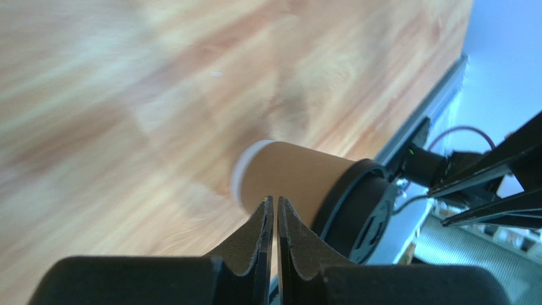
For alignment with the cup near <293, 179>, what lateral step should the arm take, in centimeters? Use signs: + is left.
-1.1
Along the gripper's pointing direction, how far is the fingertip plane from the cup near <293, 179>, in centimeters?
3.5
